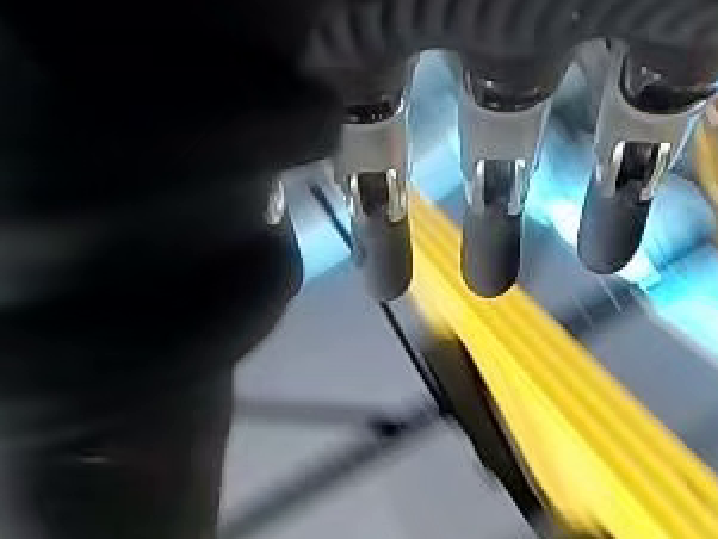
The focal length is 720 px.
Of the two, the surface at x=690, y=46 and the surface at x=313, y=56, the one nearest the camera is the surface at x=313, y=56.
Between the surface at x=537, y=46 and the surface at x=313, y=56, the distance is 2.3 centimetres.
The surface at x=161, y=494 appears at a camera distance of 6.2 centimetres.
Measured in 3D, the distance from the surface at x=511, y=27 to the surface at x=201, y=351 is 3.7 centimetres.
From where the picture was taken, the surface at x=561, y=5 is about 6.3 centimetres away.
